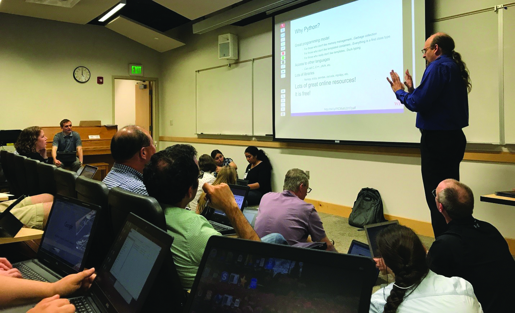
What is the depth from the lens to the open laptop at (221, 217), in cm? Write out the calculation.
Edge pixels: (240, 185), (223, 235)
True size across the line of sight ≈ 36.3 cm
Size in the image = sqrt((240 - 223)^2 + (235 - 185)^2) = 53 px
Focal length ≈ 380 px
Distance = focal length * true size / size in the image = 380 * 36.3 / 53 = 260.3 cm
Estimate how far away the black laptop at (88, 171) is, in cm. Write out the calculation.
Edge pixels: (79, 168), (95, 173)
True size across the line of sight ≈ 18.5 cm
Size in the image = sqrt((95 - 79)^2 + (173 - 168)^2) = 17 px
Distance = focal length * true size / size in the image = 380 * 18.5 / 17 = 413.5 cm
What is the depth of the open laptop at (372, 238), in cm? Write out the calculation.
Edge pixels: (364, 229), (398, 223)
True size across the line of sight ≈ 19.8 cm
Size in the image = sqrt((398 - 364)^2 + (229 - 223)^2) = 35 px
Distance = focal length * true size / size in the image = 380 * 19.8 / 35 = 215.0 cm
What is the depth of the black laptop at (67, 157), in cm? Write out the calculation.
Edge pixels: (56, 157), (76, 156)
True size across the line of sight ≈ 34.9 cm
Size in the image = sqrt((76 - 56)^2 + (157 - 156)^2) = 20 px
Distance = focal length * true size / size in the image = 380 * 34.9 / 20 = 663.1 cm
